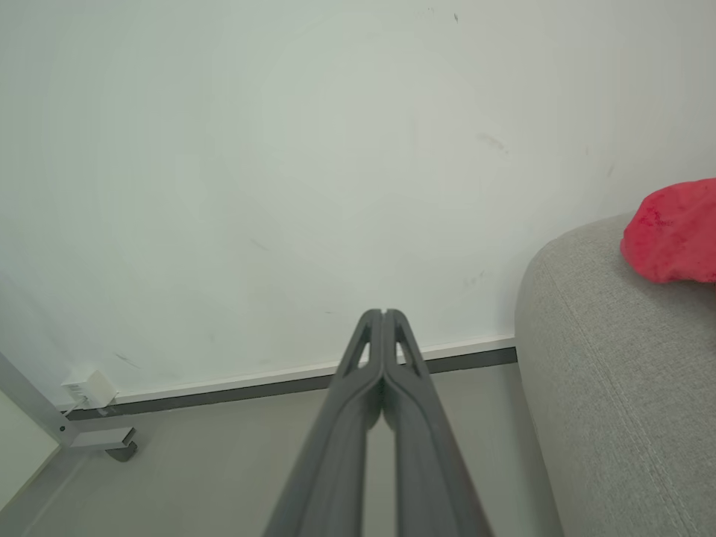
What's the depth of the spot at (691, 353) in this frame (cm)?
21.9
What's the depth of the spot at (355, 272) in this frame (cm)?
67.7
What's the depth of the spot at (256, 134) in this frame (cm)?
58.7
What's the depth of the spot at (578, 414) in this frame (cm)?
26.6
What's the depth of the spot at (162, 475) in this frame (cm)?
76.9
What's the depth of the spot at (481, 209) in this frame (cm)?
58.0
